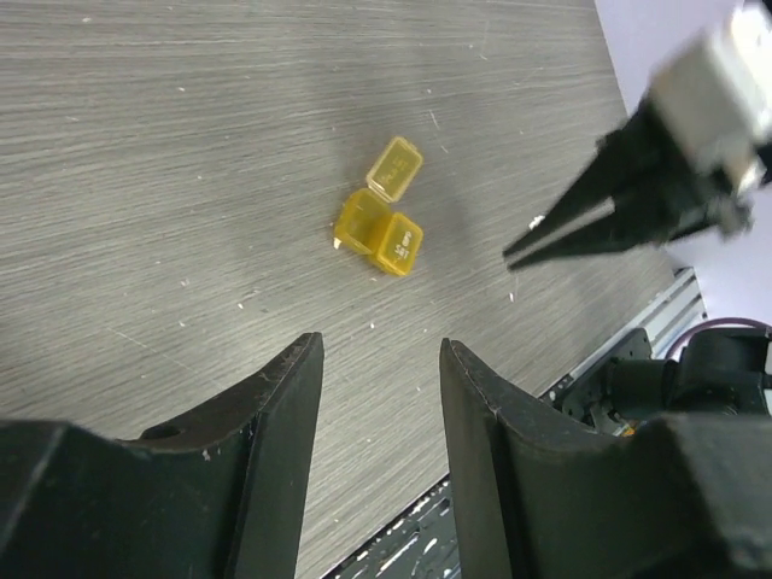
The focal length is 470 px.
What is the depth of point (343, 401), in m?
0.311
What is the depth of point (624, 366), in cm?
48.5
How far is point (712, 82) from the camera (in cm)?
16.3
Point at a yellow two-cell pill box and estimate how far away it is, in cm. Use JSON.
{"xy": [401, 162], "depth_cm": 32.9}
